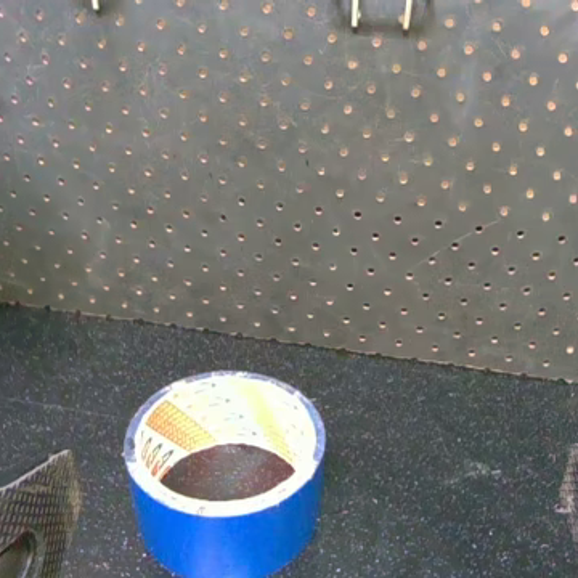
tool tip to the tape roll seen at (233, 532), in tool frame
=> left 1 in; down 4 in; forward 3 in
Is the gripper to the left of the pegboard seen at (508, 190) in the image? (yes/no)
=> yes
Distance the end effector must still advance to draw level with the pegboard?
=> about 9 in
